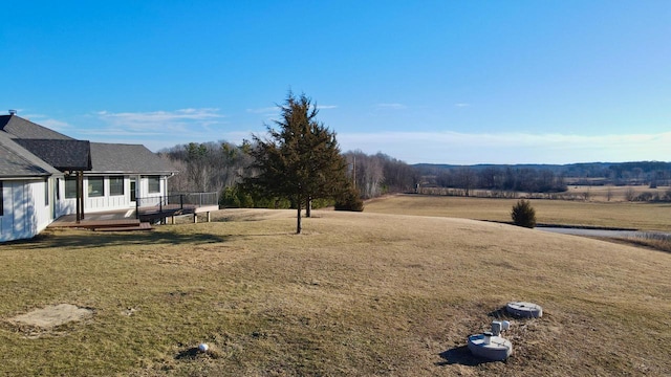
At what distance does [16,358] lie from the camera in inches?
237

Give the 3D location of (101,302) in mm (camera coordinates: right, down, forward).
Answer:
(-4864, 2361, 8656)

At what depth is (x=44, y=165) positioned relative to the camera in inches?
691

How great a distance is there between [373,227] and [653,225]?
44444 millimetres

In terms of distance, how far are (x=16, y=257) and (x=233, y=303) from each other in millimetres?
8080

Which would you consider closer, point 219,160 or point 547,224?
point 547,224

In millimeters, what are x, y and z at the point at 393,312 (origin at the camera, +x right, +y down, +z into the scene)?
(1225, 2616, 8781)

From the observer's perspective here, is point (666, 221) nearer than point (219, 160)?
Yes

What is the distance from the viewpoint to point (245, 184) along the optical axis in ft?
62.6

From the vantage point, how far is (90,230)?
17938 mm

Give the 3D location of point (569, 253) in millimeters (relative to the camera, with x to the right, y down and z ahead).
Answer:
(9710, 2715, 17281)

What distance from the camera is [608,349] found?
7.25 meters

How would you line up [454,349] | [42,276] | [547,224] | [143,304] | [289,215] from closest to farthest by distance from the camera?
[454,349], [143,304], [42,276], [289,215], [547,224]

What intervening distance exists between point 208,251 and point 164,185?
17395 millimetres

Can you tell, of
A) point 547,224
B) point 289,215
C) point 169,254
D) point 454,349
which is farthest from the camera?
point 547,224

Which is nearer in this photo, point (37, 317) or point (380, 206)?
point (37, 317)

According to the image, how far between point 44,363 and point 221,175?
58.9m

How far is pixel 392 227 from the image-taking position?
880 inches

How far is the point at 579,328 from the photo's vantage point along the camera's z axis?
8219 millimetres

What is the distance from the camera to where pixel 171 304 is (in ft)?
28.5

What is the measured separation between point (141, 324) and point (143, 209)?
641 inches

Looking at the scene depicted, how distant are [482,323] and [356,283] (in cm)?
372

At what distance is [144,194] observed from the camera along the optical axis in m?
27.7
